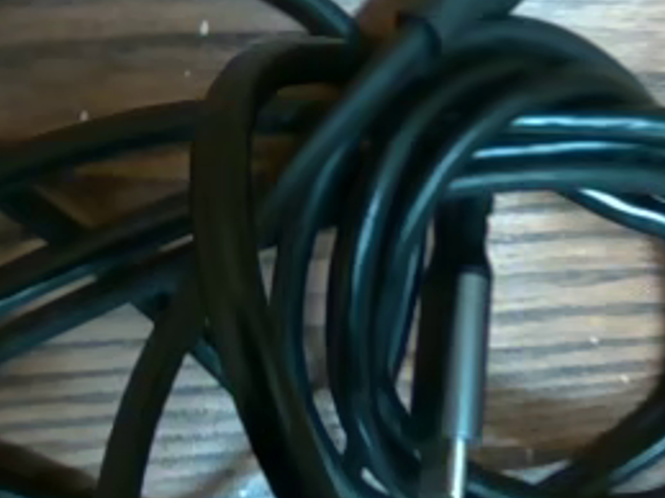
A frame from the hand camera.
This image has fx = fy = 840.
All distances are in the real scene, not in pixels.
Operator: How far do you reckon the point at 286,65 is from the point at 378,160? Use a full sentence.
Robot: Between the point at 286,65 and the point at 378,160, the distance is 1.5 centimetres.
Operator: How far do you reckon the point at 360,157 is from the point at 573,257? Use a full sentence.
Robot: Between the point at 360,157 and the point at 573,257, the distance is 4.7 centimetres.
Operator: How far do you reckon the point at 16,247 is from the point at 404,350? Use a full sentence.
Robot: Between the point at 16,247 and the point at 404,350, the distance is 5.5 centimetres.
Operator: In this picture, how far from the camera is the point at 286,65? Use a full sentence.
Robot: The distance from the camera to the point at 286,65 is 9.7 centimetres.
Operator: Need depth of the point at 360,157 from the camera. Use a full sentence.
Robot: The point at 360,157 has a depth from the camera of 9.7 centimetres.
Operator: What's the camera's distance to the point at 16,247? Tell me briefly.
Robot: The point at 16,247 is at a depth of 11.9 centimetres.
